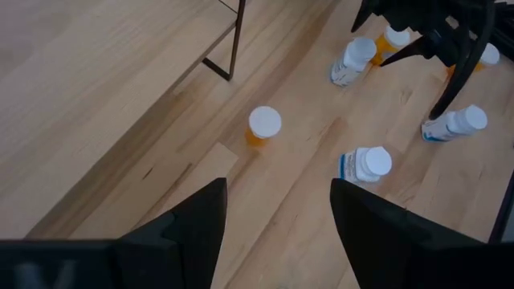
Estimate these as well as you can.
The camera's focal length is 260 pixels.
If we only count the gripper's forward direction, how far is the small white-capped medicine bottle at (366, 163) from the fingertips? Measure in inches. 8.9in.
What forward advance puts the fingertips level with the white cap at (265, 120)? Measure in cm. 24.9cm.
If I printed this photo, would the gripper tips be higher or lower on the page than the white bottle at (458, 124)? Lower.
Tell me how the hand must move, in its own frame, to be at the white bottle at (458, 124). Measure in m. Right: 0.305m / down: 0.050m / forward: 0.301m.
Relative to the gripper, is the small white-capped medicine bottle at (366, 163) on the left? No.
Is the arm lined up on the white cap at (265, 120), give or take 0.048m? Yes.
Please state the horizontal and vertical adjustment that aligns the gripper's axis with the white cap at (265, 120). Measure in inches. Left: 0.1in / down: 1.2in.
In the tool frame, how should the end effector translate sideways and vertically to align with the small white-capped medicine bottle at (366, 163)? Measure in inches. Right: 5.3in / down: 3.4in.
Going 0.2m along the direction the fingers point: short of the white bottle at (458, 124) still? Yes.
